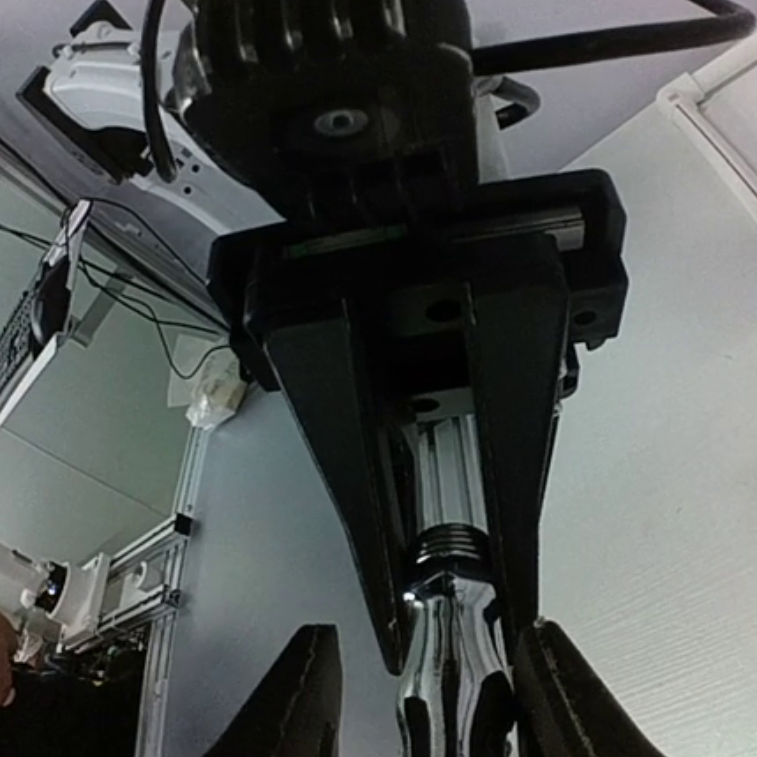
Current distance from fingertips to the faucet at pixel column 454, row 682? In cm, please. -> 0.6 cm.
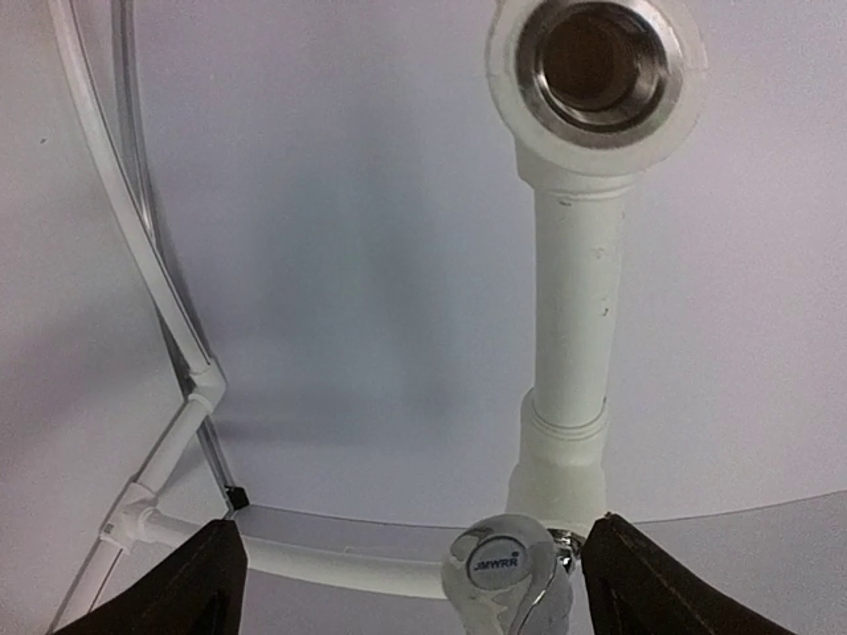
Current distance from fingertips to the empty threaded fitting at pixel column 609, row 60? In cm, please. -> 10.4 cm.
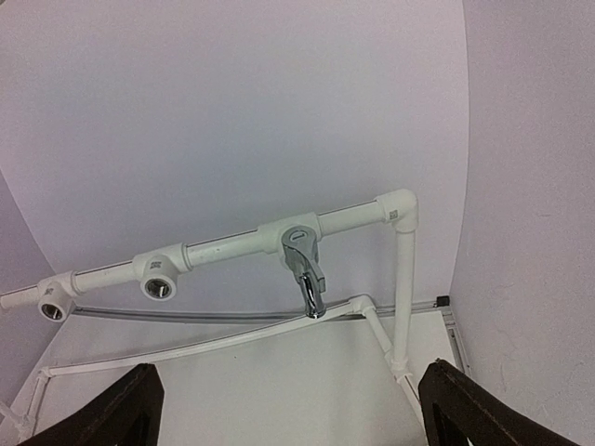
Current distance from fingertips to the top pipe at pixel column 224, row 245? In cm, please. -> 25.1 cm.
